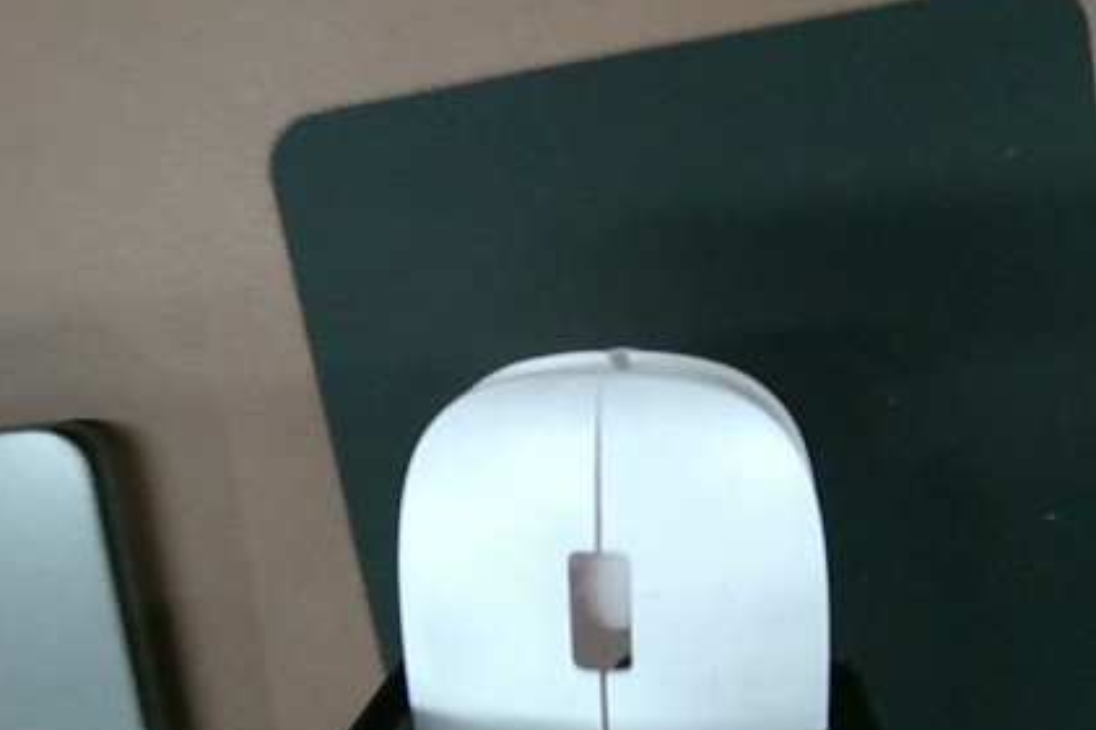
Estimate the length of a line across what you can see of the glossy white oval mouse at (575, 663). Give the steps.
Real size ≈ 5.4 cm
Opposite edges: (406, 663), (827, 663)
Size in pixels = 827 - 406 = 421 px
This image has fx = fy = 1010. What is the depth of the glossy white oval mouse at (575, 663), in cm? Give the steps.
Distance from the camera = focal length * real size / size in pixels = 1010 * 5.4 / 421 = 13.0 cm
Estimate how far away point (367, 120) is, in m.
0.199
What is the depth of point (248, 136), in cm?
19.9
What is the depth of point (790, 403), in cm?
20.4
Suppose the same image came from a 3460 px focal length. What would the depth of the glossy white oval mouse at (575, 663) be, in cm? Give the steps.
Distance from the camera = focal length * real size / size in pixels = 3460 * 5.4 / 421 = 44.4 cm
